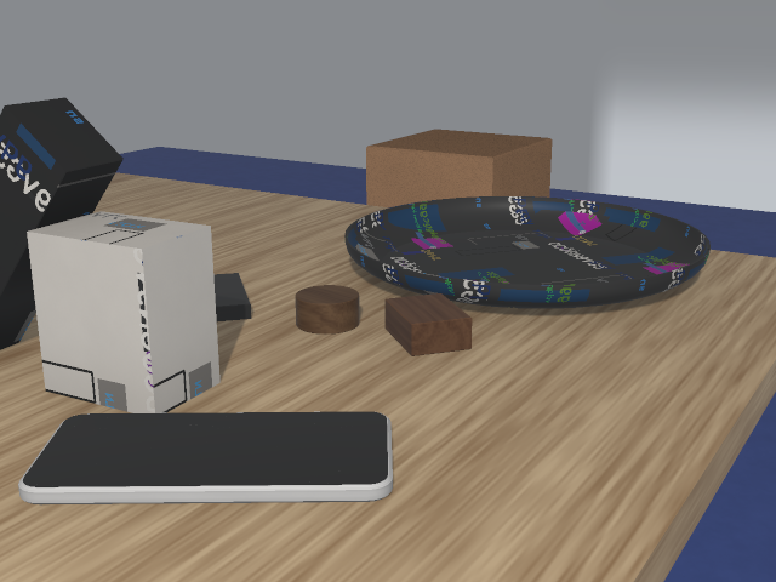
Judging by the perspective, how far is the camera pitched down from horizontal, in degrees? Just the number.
17
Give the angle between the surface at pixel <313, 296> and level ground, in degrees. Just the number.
1
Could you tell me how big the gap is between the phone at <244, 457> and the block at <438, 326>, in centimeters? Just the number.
9.6
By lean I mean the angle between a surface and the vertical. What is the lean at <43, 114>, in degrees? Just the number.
51
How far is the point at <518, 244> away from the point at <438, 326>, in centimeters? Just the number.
25.0
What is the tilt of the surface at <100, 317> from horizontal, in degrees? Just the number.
90
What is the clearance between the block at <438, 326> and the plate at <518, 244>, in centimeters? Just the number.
0.6
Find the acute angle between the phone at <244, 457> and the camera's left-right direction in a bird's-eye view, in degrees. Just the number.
1
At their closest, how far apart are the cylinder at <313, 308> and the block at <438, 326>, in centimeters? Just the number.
1.8
